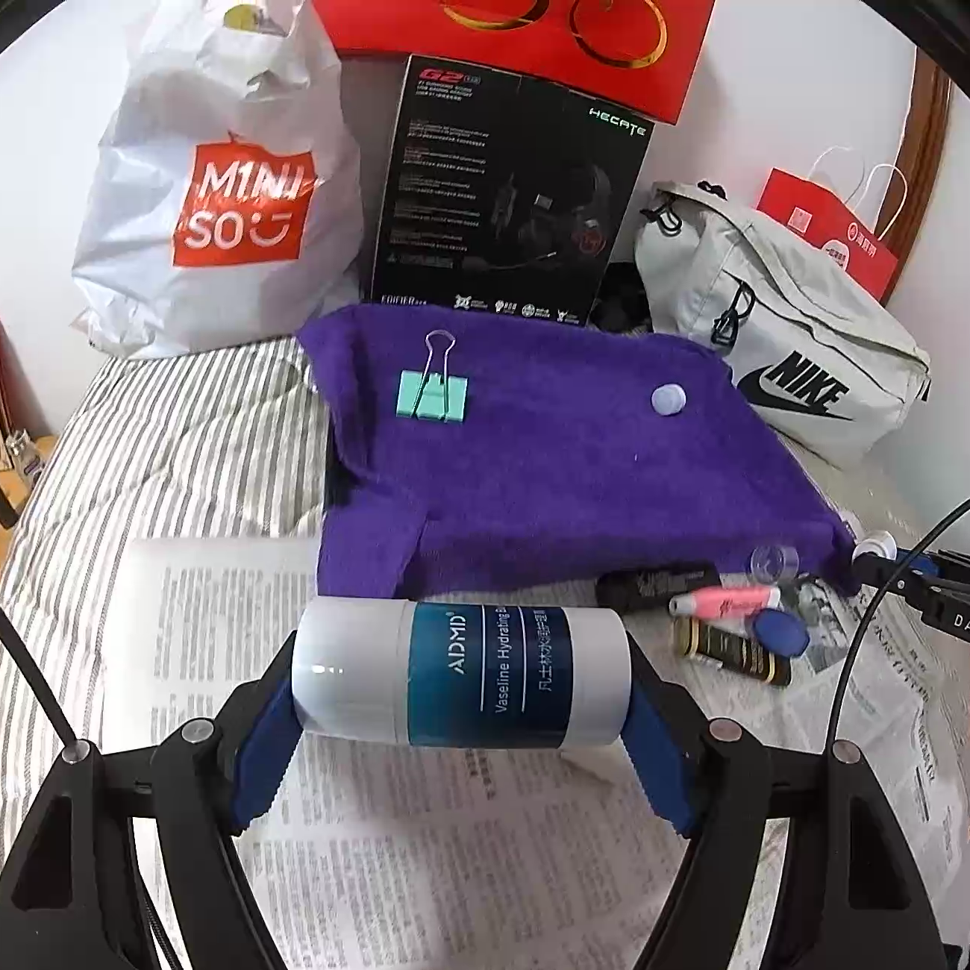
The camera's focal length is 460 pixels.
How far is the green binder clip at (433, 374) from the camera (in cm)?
28.0
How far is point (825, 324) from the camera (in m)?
0.33
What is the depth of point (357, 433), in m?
0.23
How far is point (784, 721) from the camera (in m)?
0.18
